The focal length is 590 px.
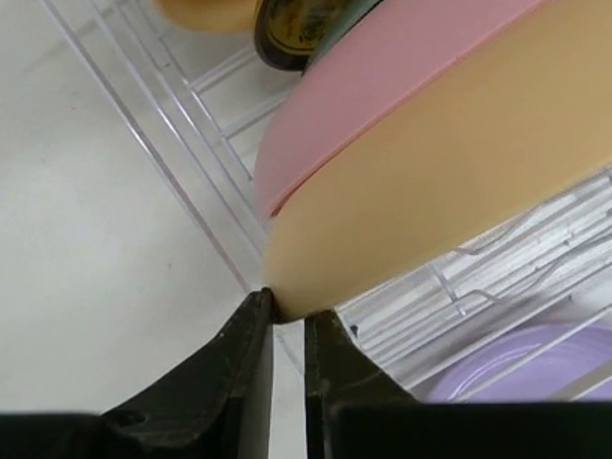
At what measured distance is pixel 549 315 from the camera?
36.6 cm

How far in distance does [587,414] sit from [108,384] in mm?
373

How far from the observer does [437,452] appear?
1.27 inches

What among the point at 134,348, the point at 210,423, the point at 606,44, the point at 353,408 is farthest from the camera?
the point at 134,348

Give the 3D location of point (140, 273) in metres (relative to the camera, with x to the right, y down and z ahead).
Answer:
(-0.100, 0.027, 0.354)

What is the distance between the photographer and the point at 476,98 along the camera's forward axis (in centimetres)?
10.2

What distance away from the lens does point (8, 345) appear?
36.0 cm

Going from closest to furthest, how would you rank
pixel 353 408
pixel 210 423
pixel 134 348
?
pixel 353 408 → pixel 210 423 → pixel 134 348

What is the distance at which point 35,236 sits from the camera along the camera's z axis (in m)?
0.347

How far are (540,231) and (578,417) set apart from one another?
0.345m

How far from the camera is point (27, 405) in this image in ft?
1.211

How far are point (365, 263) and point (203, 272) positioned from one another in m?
0.248

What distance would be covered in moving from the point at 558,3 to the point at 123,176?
0.941 feet

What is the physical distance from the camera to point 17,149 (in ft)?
1.105

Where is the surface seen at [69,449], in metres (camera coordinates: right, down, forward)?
(-0.013, 0.013, 0.033)

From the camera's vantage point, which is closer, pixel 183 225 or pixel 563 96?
pixel 563 96

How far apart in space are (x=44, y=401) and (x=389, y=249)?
329mm

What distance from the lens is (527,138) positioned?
0.097 meters

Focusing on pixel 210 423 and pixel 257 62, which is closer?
pixel 210 423

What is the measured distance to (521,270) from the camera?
359mm

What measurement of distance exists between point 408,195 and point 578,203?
0.281 metres

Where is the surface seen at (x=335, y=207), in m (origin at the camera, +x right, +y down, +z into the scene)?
(0.006, -0.004, 0.122)

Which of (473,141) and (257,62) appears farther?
(257,62)
